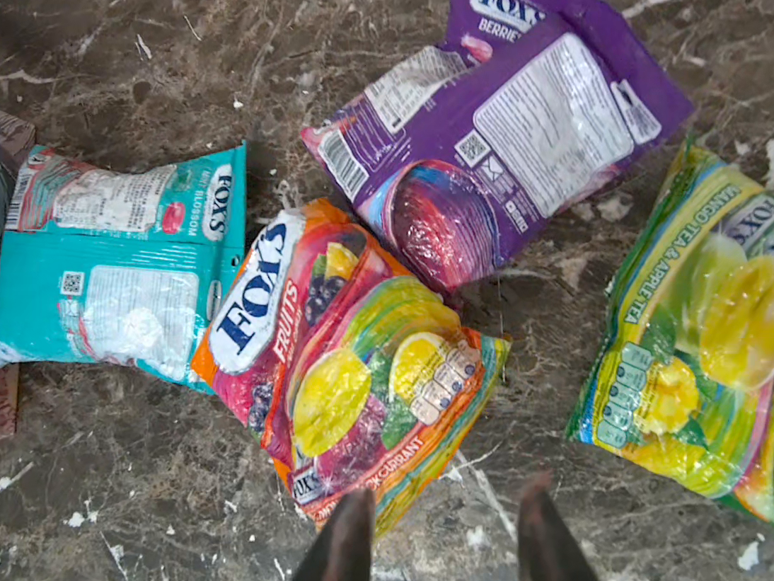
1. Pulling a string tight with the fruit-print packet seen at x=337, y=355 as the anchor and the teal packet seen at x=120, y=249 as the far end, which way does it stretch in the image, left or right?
Left.
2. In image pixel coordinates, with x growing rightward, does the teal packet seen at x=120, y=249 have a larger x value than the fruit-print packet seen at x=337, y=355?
No.
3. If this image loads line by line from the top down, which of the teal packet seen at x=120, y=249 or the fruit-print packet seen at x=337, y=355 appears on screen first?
The teal packet.
